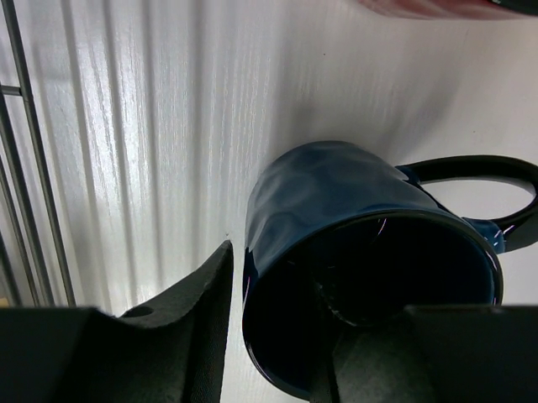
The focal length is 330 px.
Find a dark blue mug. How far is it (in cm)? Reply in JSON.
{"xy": [404, 260], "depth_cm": 15.5}
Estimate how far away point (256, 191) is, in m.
0.168
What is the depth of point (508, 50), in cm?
15.5
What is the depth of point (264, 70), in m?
0.151
